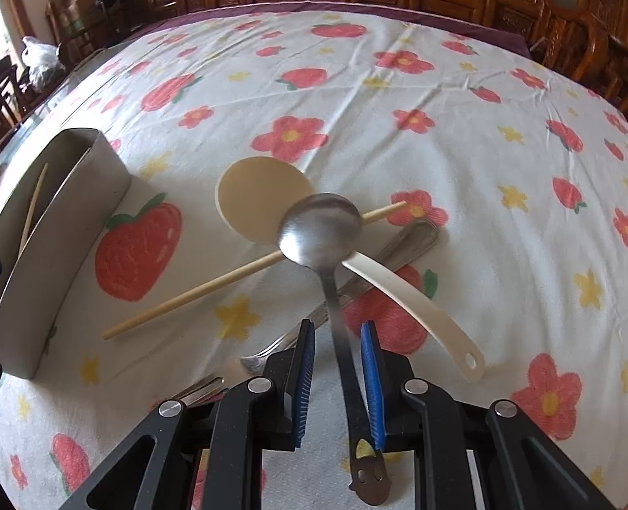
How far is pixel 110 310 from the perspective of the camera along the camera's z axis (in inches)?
6.08

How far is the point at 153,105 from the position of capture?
0.890ft

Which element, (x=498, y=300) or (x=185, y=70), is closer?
(x=498, y=300)

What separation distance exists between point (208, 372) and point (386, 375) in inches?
3.68

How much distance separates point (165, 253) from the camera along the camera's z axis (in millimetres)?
170

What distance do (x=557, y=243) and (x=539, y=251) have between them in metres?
0.020

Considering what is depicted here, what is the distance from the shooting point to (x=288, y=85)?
249 millimetres

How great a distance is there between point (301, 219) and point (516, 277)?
0.126m

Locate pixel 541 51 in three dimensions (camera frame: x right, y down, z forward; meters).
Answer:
(0.632, -0.595, 0.491)

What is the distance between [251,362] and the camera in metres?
0.134

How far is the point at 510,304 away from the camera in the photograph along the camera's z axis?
133mm

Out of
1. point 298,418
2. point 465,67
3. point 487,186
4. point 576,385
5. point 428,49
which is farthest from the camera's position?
point 428,49

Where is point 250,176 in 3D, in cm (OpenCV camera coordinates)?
(-3.6, -4.4, 16.0)

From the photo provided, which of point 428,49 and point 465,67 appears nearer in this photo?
point 465,67

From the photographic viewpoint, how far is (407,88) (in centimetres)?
23.4

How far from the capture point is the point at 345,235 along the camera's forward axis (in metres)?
0.140

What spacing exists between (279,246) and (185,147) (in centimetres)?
14.3

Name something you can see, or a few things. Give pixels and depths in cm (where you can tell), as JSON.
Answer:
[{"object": "cream plastic spoon", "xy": [264, 197], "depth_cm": 15.9}, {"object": "steel fork", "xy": [292, 342]}, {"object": "grey metal spoon", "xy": [319, 235], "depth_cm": 14.1}, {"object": "pale wooden chopstick", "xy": [205, 288], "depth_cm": 14.9}]
